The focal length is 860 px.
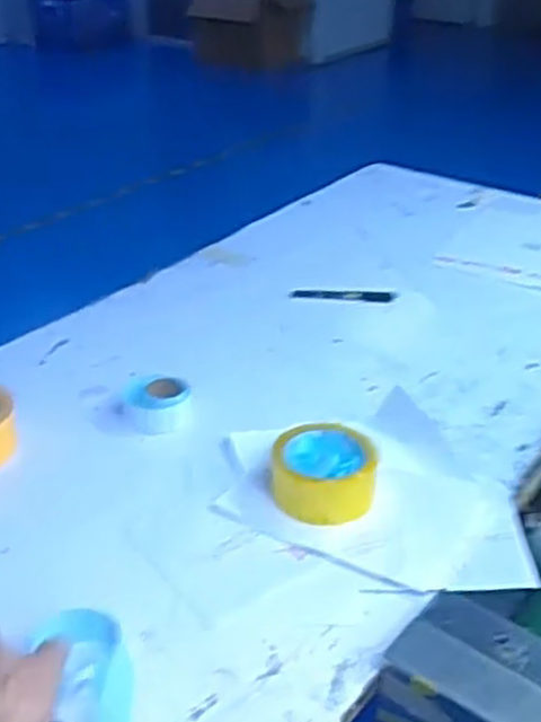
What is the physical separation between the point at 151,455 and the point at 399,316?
42.4cm

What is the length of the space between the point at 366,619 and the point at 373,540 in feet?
0.29

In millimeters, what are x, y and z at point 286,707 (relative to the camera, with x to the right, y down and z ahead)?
(11, 247, 616)

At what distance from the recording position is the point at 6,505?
0.80m

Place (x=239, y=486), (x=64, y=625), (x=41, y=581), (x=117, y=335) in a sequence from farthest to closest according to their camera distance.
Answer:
(x=117, y=335)
(x=239, y=486)
(x=41, y=581)
(x=64, y=625)

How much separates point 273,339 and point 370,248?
1.002 ft

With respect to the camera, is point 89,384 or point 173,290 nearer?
point 89,384

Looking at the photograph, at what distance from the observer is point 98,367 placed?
1.03 m

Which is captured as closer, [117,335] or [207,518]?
[207,518]

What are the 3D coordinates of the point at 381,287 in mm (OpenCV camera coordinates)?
(154, -103, 1205)

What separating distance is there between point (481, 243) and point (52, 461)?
2.558ft

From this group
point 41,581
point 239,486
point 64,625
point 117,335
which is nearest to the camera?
point 64,625

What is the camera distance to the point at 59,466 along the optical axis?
0.86 metres

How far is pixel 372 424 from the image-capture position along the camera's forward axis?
0.91 metres

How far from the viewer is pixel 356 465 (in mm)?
805

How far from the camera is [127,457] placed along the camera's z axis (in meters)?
0.87

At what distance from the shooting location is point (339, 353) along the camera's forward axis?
1.06m

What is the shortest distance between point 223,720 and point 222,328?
58.4 centimetres

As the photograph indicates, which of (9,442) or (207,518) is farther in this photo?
(9,442)

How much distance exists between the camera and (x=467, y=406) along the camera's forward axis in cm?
95.9

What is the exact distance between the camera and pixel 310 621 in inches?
27.05

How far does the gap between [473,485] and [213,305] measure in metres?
0.48

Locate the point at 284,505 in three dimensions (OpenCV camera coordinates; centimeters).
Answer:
(1.3, 13.3, 79.0)
